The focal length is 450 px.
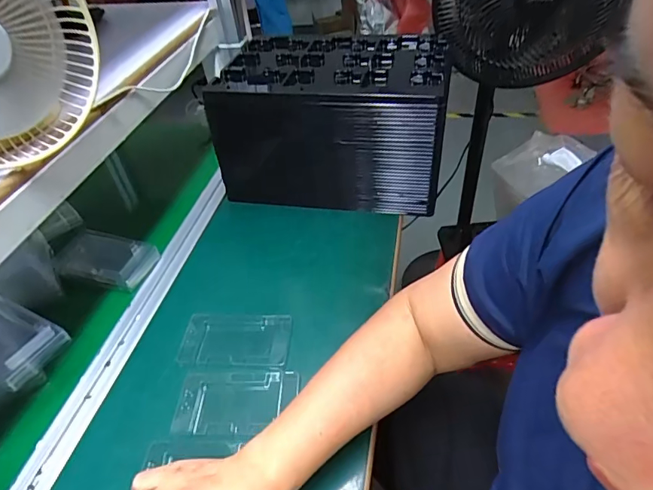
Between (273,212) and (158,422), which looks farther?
(273,212)

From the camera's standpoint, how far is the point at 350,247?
66.3cm

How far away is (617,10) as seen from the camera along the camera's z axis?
791 mm

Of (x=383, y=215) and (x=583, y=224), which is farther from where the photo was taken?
(x=383, y=215)

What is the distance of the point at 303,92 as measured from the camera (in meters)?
0.604

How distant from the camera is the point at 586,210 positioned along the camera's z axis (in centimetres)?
26.2

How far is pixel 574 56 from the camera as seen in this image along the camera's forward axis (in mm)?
846

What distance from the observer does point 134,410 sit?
464 mm

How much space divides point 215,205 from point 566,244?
0.577 m

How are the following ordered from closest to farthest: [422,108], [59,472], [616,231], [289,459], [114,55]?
[616,231] → [289,459] → [59,472] → [422,108] → [114,55]

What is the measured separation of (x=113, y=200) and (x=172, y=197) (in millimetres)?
138

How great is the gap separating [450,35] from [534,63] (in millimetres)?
187

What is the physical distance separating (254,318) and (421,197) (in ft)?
1.002

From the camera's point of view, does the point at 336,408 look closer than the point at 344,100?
Yes

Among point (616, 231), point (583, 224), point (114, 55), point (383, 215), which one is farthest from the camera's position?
point (114, 55)

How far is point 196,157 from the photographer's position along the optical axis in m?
1.038

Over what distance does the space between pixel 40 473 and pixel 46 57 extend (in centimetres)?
41.4

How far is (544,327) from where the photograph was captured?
298 millimetres

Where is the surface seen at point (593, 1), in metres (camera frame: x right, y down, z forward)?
(0.434, -0.397, 0.752)

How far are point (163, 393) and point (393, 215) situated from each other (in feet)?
1.343

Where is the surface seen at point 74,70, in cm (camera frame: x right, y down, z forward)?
(-25.7, -17.7, 46.5)

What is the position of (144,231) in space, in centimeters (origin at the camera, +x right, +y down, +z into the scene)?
(-49.4, -3.5, 122.5)

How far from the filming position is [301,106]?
614mm
